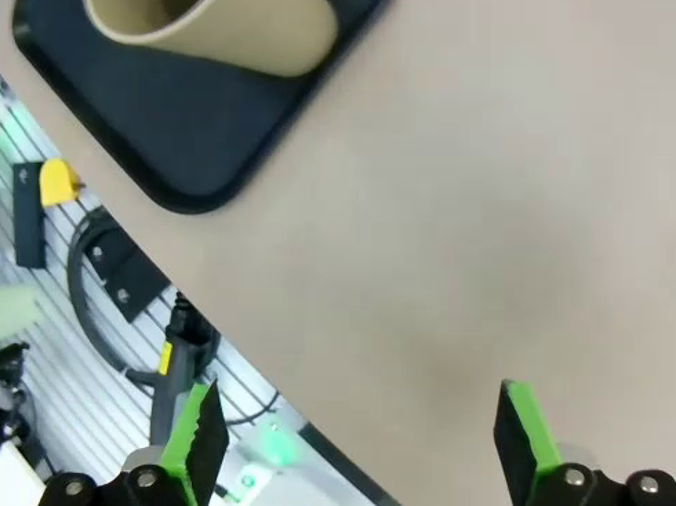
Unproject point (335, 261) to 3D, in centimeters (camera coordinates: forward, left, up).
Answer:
(34.1, 0.1, -0.6)

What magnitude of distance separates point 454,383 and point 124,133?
0.319 metres

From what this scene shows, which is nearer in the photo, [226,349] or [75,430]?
[226,349]

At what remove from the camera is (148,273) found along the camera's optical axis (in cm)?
54.6

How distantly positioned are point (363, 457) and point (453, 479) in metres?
0.070

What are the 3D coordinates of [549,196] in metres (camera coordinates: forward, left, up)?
(0.295, -0.133, 0.036)

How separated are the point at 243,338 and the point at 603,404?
26.8cm

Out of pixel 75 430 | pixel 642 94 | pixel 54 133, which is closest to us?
pixel 642 94

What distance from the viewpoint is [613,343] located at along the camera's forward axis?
29.5 centimetres

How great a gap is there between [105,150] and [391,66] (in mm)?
230

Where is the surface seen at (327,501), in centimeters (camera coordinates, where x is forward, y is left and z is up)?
(50.4, 1.3, -27.3)

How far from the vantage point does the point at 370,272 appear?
1.099ft

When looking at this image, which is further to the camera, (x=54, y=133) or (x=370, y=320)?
(x=54, y=133)

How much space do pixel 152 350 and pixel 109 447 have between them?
198mm

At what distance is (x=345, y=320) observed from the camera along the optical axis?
0.345 m

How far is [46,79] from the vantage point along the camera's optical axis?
378mm

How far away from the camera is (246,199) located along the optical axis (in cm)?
35.3

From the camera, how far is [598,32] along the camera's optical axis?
0.269 m

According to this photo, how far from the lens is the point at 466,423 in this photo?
1.088ft

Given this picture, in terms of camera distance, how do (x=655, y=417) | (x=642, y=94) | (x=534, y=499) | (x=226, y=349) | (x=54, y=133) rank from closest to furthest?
(x=534, y=499) → (x=642, y=94) → (x=655, y=417) → (x=54, y=133) → (x=226, y=349)

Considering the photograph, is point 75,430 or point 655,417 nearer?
point 655,417

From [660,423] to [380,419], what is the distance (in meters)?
0.208

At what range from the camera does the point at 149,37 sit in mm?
179
